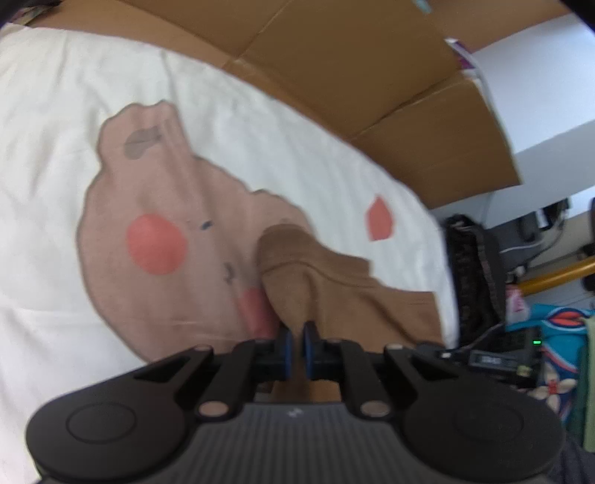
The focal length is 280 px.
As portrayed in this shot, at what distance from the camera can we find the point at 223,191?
0.597 feet

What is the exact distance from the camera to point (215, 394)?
0.064 m

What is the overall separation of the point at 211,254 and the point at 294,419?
125 millimetres

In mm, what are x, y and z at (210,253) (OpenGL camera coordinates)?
(-52, 1, -161)

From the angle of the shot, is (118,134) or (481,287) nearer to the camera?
(118,134)

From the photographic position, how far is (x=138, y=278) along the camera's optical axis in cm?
13.0

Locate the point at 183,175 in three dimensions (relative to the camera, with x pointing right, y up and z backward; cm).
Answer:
(-7.3, 5.0, -16.1)

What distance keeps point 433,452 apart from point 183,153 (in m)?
0.195

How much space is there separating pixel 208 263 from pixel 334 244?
120 mm

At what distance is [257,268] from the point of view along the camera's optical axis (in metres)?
0.181

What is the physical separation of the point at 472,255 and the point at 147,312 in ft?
1.545

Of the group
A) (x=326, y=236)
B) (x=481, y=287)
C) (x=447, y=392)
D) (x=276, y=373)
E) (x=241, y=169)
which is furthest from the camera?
(x=481, y=287)

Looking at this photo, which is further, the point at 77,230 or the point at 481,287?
the point at 481,287

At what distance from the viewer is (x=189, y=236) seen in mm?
155

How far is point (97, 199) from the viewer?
0.124 meters

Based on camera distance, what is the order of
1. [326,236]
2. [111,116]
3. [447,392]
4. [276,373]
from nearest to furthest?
[447,392] < [276,373] < [111,116] < [326,236]

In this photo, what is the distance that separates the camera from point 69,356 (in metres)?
0.093

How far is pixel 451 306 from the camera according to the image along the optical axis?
0.398 meters

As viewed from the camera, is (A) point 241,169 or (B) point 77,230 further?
(A) point 241,169

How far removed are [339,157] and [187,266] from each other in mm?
216

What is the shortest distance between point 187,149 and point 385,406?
0.602 feet

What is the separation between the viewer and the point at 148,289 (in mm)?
132

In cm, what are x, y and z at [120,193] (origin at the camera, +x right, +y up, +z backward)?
(-10.2, 3.5, -13.4)
